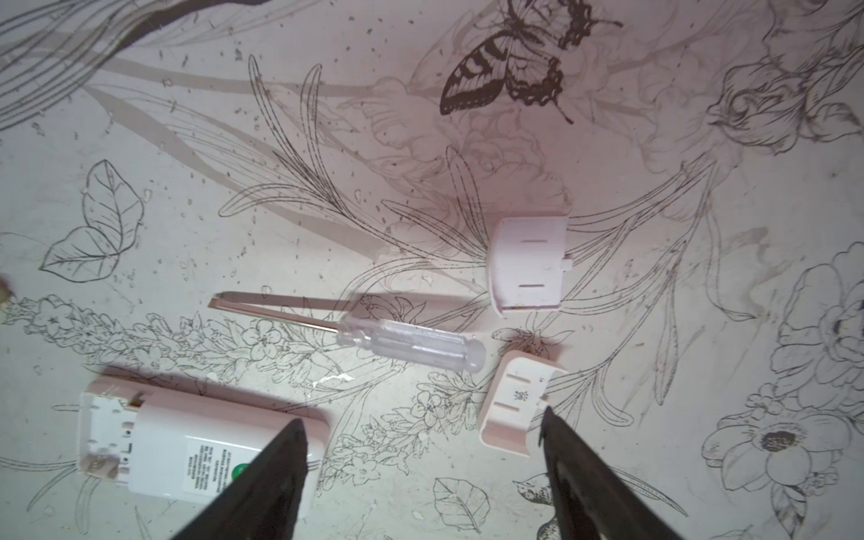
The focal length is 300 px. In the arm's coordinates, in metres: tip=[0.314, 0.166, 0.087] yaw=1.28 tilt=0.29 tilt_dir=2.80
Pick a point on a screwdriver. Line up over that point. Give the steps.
Screwdriver: pixel (374, 332)
Spot straight below the gripper: (418, 332)
Error right in the image ~ -0.025 m
Error up in the image ~ 0.000 m
Image right, in the arm's axes = (cos(yaw), sin(yaw)) = (cos(1.28), sin(1.28)) = (0.287, 0.958)
Image up, in the arm's axes = (-sin(yaw), cos(yaw)) = (-0.958, 0.287)
Move = error right * image right + error up * image up = -0.025 * (0.287, 0.958) + 0.000 * (-0.958, 0.287) = (-0.007, -0.024) m
Target = tip + move = (0.314, 0.166) + (-0.007, -0.024) = (0.307, 0.142) m
Distance to move = sqrt((-0.007)**2 + (-0.024)**2) = 0.025 m
Already lined up (within 0.02 m)? 0.025 >= 0.02, so no
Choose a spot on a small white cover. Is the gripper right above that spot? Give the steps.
Small white cover: pixel (510, 406)
Spot straight below the gripper: (418, 332)
Error right in the image ~ 0.056 m
Error up in the image ~ -0.046 m
Image right, in the arm's axes = (cos(yaw), sin(yaw)) = (cos(1.28), sin(1.28)) = (0.287, 0.958)
Image up, in the arm's axes = (-sin(yaw), cos(yaw)) = (-0.958, 0.287)
Move = error right * image right + error up * image up = 0.056 * (0.287, 0.958) + (-0.046) * (-0.958, 0.287) = (0.060, 0.040) m
Target = tip + move = (0.314, 0.166) + (0.060, 0.040) = (0.374, 0.206) m
Distance to move = sqrt(0.060**2 + 0.040**2) = 0.072 m
Lined up (within 0.02 m)? 0.072 >= 0.02, so no
